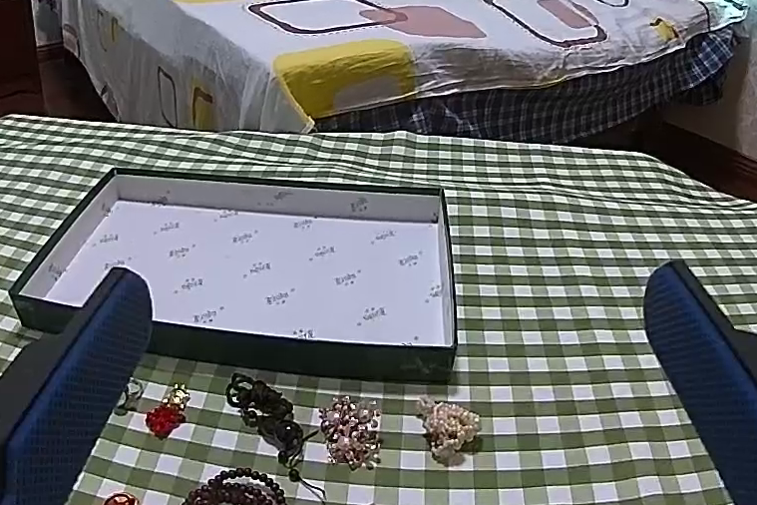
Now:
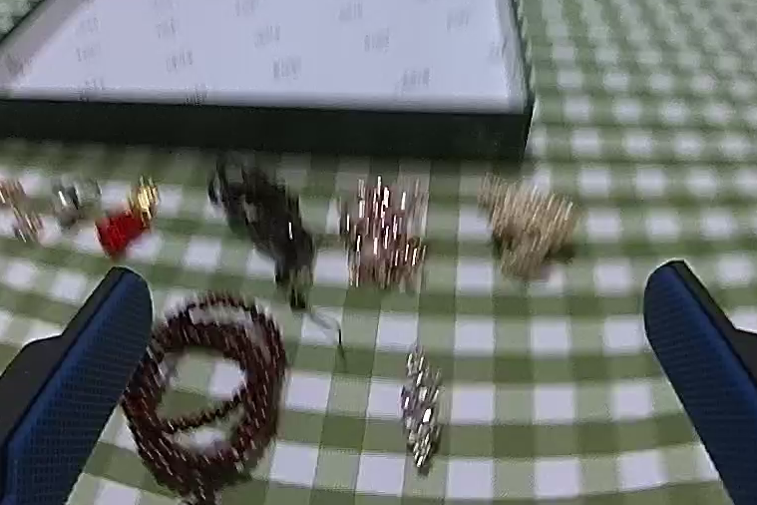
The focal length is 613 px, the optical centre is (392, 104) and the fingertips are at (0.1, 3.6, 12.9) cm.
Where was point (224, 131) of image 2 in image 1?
[234, 352]
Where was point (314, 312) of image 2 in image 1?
[305, 480]
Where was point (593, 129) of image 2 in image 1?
[505, 352]
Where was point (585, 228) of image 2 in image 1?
[491, 427]
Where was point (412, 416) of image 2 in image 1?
out of view
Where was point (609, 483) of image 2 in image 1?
out of view
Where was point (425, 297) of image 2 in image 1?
[379, 472]
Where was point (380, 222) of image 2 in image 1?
[349, 421]
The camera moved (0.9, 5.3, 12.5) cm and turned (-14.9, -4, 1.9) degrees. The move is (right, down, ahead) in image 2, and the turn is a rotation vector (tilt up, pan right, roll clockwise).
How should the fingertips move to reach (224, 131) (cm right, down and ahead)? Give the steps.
Match in image 1: (234, 352)
Lens distortion: too large to triangulate
Depth ≈ 29.0 cm
Right of the camera ≈ -8.1 cm
Down from the camera ≈ 1.3 cm
From the fingertips = (right, down, depth) − fingertips = (-8.1, 1.3, 29.0) − (0.1, 3.6, 12.9) = (-8.2, -2.3, 16.1) cm
Is that point where the fingertips would close? no
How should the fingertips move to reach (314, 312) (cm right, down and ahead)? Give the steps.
Match in image 1: (305, 480)
Lens distortion: too large to triangulate
Depth ≈ 22.5 cm
Right of the camera ≈ -3.0 cm
Down from the camera ≈ 8.0 cm
From the fingertips = (right, down, depth) − fingertips = (-3.0, 8.0, 22.5) − (0.1, 3.6, 12.9) = (-3.1, 4.4, 9.6) cm
Is that point where the fingertips would close? no
